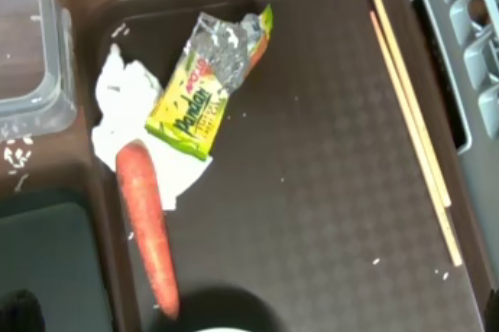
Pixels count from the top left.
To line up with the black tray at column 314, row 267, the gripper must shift right.
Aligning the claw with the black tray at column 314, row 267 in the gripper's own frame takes 4 cm right and 19 cm down.
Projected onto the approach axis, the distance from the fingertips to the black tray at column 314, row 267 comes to 23 cm.
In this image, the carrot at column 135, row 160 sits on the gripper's left.
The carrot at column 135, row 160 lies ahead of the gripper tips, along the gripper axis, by 24 cm.
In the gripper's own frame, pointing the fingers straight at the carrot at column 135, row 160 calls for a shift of 10 cm left and 9 cm down.
